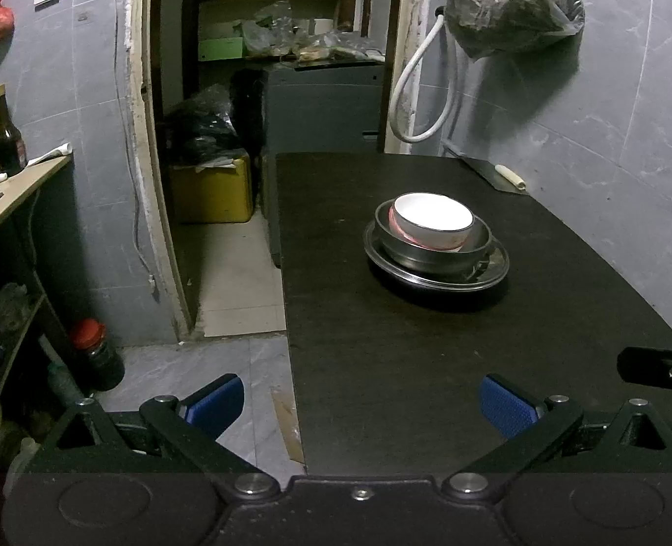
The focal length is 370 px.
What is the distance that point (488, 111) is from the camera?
0.741 meters

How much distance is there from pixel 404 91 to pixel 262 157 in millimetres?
693

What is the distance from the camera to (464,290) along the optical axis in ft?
1.075

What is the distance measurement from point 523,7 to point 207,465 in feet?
2.165

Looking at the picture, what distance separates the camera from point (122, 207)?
92.5 cm

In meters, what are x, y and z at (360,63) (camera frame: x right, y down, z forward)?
(0.078, -0.773, 1.198)

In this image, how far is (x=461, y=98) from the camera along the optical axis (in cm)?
84.1

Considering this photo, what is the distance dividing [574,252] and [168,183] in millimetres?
1116

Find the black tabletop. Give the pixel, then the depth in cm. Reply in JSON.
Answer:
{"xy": [406, 367], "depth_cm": 28.2}

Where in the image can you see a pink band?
[404,234]

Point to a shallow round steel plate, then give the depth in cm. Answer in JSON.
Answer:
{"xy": [497, 265], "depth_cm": 36.5}

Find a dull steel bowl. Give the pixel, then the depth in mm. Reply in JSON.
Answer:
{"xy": [430, 255], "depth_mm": 331}

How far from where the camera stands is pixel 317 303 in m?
0.340

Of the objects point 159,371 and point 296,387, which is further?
point 159,371

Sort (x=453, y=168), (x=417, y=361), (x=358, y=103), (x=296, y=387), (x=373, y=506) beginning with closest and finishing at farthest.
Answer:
1. (x=373, y=506)
2. (x=296, y=387)
3. (x=417, y=361)
4. (x=453, y=168)
5. (x=358, y=103)

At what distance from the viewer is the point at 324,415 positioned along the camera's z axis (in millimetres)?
240

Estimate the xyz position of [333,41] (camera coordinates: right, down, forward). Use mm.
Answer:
(-24, -931, 1269)

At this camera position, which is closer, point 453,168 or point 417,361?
point 417,361

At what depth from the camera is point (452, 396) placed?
0.845ft

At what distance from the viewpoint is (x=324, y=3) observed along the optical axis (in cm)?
162.5

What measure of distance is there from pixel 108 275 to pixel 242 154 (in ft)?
3.059
